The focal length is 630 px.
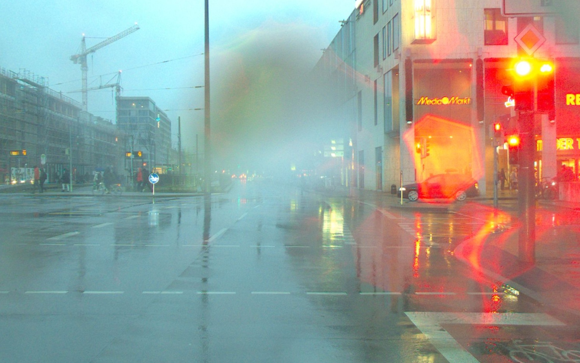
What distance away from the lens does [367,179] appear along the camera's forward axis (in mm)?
58315

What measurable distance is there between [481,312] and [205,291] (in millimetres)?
3329

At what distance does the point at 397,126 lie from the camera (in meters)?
48.5

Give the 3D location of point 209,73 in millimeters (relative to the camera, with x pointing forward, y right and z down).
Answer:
(45569, -5801, -7436)

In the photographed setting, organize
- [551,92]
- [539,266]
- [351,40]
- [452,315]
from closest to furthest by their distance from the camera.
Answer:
[452,315] < [539,266] < [551,92] < [351,40]

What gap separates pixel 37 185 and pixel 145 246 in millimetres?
10406

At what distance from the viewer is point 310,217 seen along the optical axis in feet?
187

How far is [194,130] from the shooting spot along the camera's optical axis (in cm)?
3947

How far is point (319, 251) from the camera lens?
56.8 metres

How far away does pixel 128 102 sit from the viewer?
38.3 meters

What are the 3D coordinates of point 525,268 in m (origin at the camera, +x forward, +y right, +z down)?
(10.42, 3.86, 1.36)

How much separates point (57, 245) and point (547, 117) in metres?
40.5

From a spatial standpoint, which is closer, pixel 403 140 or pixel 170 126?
pixel 170 126

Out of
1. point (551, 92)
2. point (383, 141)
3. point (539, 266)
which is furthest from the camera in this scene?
point (383, 141)

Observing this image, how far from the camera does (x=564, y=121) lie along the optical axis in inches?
1916

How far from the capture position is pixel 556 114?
4520cm

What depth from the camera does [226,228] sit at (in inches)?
637

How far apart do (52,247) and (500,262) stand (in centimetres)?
837

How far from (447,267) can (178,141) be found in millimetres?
30544

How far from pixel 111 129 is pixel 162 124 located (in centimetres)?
306

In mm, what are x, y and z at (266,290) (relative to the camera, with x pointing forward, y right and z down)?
(8104, -297, 1330)

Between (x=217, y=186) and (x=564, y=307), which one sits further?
(x=217, y=186)

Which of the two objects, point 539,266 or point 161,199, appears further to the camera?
point 161,199
